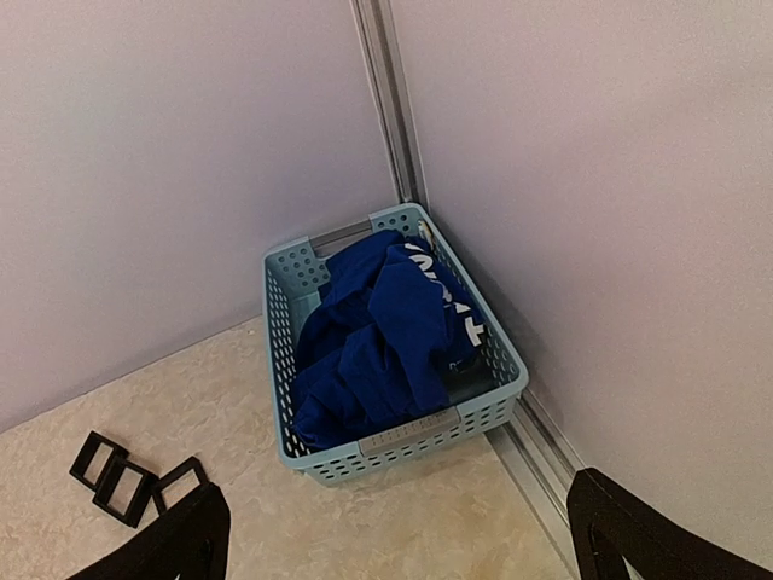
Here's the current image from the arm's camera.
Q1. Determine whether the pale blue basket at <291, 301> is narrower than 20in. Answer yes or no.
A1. yes

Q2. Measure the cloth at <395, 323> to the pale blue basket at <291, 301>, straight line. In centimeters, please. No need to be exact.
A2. approx. 25cm

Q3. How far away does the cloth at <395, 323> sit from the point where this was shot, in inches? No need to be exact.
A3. approx. 13in

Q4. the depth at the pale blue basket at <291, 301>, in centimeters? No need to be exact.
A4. approx. 53cm

